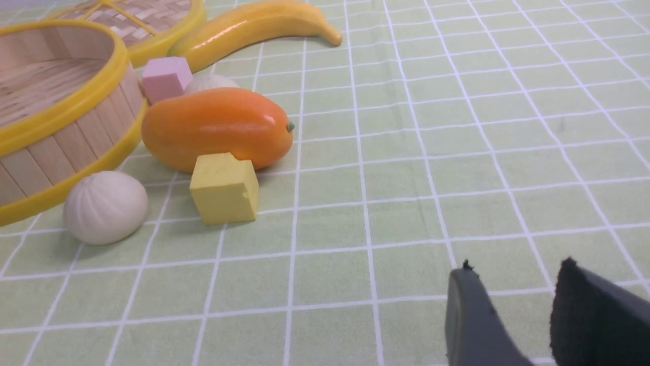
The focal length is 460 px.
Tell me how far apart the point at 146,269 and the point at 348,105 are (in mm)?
211

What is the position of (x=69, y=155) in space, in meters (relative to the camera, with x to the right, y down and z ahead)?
(-0.193, -0.026, 0.338)

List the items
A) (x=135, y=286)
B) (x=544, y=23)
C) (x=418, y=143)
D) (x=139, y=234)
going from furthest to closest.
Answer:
(x=544, y=23) → (x=418, y=143) → (x=139, y=234) → (x=135, y=286)

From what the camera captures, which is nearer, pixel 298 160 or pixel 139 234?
pixel 139 234

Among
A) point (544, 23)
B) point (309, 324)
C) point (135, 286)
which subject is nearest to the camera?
point (309, 324)

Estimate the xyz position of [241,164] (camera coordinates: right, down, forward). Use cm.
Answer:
(-6.1, -1.7, 30.0)

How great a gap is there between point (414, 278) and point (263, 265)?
0.090 metres

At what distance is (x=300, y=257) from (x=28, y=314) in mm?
163

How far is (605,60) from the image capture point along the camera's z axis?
408mm

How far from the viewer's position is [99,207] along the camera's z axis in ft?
0.950

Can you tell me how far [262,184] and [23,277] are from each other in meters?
0.163

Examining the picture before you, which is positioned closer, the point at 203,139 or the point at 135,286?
the point at 135,286

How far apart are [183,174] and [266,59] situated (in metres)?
0.183

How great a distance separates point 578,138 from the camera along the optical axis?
33.5 centimetres

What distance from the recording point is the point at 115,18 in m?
0.525

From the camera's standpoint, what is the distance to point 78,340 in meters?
0.256

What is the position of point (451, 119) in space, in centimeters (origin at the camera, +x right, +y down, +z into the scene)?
(9.3, -5.8, 36.9)

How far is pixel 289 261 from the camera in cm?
28.1

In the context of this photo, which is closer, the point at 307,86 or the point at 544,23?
the point at 307,86

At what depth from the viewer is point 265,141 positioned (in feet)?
1.035

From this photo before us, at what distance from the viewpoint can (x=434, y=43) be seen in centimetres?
46.5

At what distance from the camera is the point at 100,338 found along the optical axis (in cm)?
25.6

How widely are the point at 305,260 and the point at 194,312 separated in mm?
69
